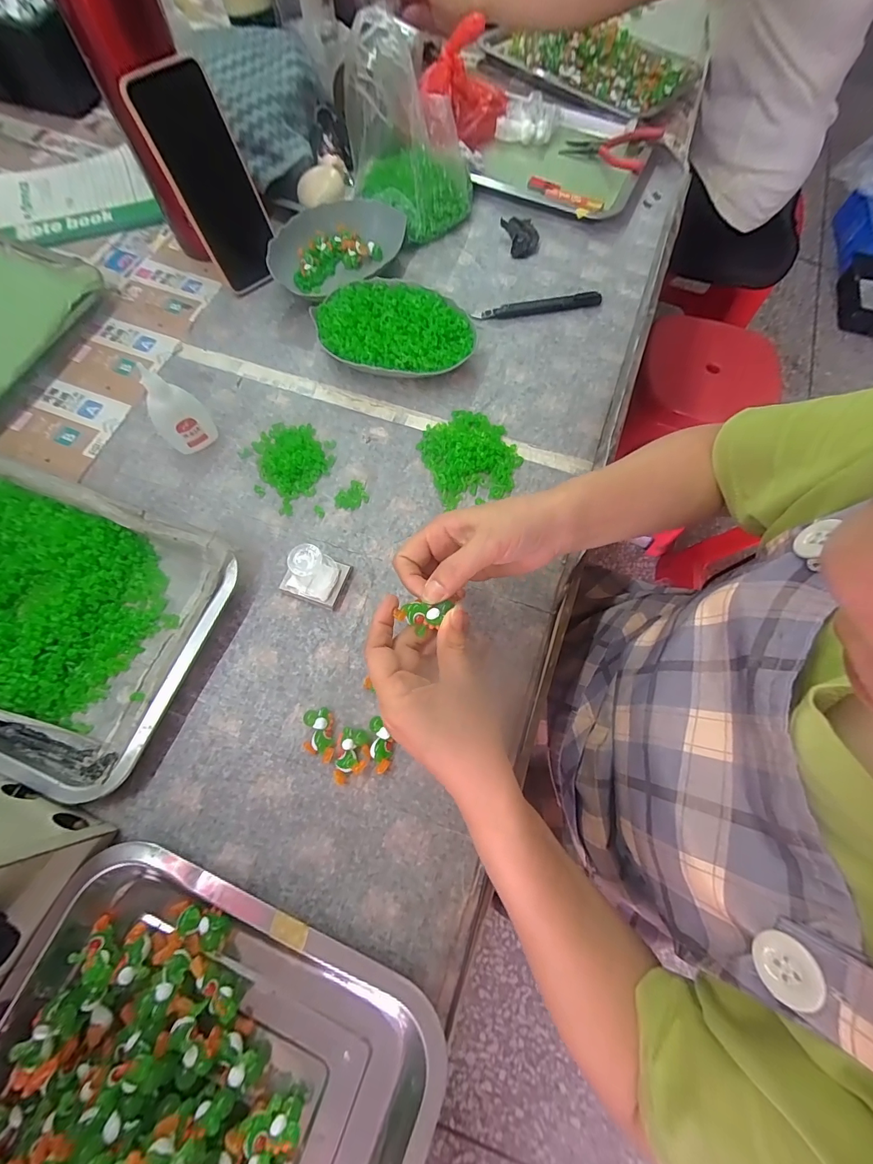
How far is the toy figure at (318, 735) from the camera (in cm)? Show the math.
Edge pixels: (323, 707), (324, 762)
True size parallel to the image plane ≈ 4.2 cm
Size in pixels = sqrt((324 - 323)^2 + (762 - 707)^2) = 55 px
Focal length ≈ 420 px
Distance from the camera = focal length * true size / size in pixels = 420 * 4.2 / 55 = 32.1 cm
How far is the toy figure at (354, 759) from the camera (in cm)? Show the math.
Edge pixels: (349, 727), (342, 784)
True size parallel to the image plane ≈ 4.4 cm
Size in pixels = sqrt((349 - 342)^2 + (784 - 727)^2) = 57 px
Distance from the camera = focal length * true size / size in pixels = 420 * 4.4 / 57 = 32.4 cm
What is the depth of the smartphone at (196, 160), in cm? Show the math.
Edge pixels: (152, 63), (263, 285)
True size parallel to the image plane ≈ 24.6 cm
Size in pixels = sqrt((263 - 152)^2 + (285 - 63)^2) = 248 px
Distance from the camera = focal length * true size / size in pixels = 420 * 24.6 / 248 = 41.7 cm
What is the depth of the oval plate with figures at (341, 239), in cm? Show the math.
Edge pixels: (270, 273), (402, 213)
True size parallel to the image plane ≈ 16.9 cm
Size in pixels = sqrt((402 - 270)^2 + (273 - 213)^2) = 145 px
Distance from the camera = focal length * true size / size in pixels = 420 * 16.9 / 145 = 49.0 cm
